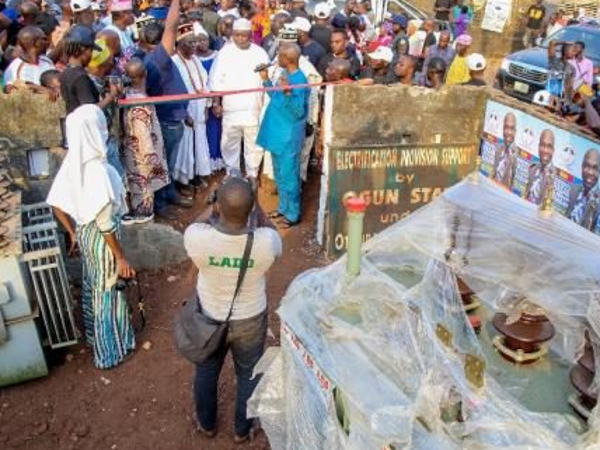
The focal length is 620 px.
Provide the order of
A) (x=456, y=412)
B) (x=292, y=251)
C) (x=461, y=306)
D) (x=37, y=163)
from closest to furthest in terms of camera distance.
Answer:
(x=456, y=412) < (x=461, y=306) < (x=37, y=163) < (x=292, y=251)

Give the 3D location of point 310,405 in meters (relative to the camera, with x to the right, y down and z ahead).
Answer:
(0.05, 0.77, 2.64)

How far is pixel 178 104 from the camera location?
6.88m

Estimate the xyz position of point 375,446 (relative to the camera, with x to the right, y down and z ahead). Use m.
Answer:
(0.26, 0.77, 2.13)

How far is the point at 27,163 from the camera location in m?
5.30

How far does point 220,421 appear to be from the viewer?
13.6 feet

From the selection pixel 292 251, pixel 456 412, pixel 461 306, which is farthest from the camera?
pixel 292 251

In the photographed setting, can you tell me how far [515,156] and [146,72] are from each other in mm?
3775

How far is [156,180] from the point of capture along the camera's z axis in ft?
21.2

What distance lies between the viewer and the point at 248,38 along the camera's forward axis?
6.93m

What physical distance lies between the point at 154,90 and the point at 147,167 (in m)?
0.94

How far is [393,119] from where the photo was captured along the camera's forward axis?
5960 millimetres

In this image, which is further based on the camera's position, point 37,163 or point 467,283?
point 37,163

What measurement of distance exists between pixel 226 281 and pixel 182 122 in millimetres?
4073

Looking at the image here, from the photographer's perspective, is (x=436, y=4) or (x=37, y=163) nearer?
(x=37, y=163)

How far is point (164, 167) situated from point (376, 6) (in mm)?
10969

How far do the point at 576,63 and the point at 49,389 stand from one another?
335 inches

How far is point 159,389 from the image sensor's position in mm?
4439

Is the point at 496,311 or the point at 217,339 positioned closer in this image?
the point at 496,311

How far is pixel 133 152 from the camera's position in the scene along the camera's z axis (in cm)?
626

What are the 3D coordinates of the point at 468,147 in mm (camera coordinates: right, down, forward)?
(1725, -787, 6242)

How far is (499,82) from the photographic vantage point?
12159 mm

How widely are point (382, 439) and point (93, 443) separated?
2.61 meters
